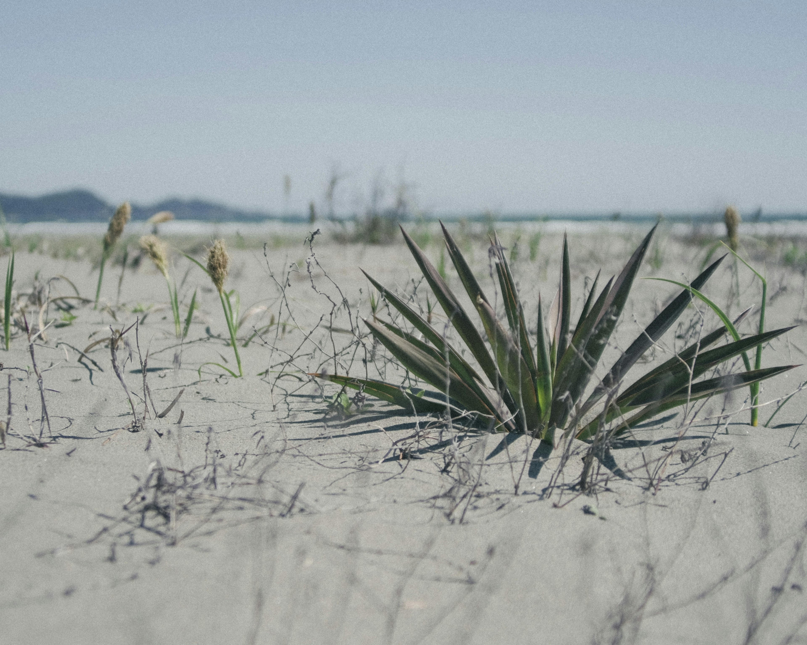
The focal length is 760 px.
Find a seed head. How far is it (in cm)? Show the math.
Location: (218, 264)
Edge pixels: (218, 239), (219, 293)
Span in the image = √((219 − 218)² + (293 − 239)²) = 54 px
True span ≈ 5.2 cm
Depth = focal length × true span / span in the image = 760 × 5.2 / 54 = 73.2 cm
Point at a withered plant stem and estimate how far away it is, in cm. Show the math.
Location: (39, 378)
Edge pixels: (24, 312), (48, 434)
Span in the image = √((48 − 24)² + (434 − 312)²) = 124 px
True span ≈ 10.6 cm
Depth = focal length × true span / span in the image = 760 × 10.6 / 124 = 65.0 cm
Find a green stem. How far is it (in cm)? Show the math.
Location: (758, 357)
Edge pixels: (753, 425), (764, 280)
Span in the image = √((764 − 753)² + (425 − 280)²) = 145 px
True span ≈ 13.9 cm
Depth = focal length × true span / span in the image = 760 × 13.9 / 145 = 72.9 cm
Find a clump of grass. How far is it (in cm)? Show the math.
Location: (553, 355)
Edge pixels: (314, 375), (791, 365)
Span in the image = √((791 − 314)² + (375 − 365)²) = 477 px
True span ≈ 42.1 cm
Depth = focal length × true span / span in the image = 760 × 42.1 / 477 = 67.1 cm
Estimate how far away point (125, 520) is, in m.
0.51
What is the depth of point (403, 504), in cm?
55.2
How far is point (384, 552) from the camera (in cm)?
50.2
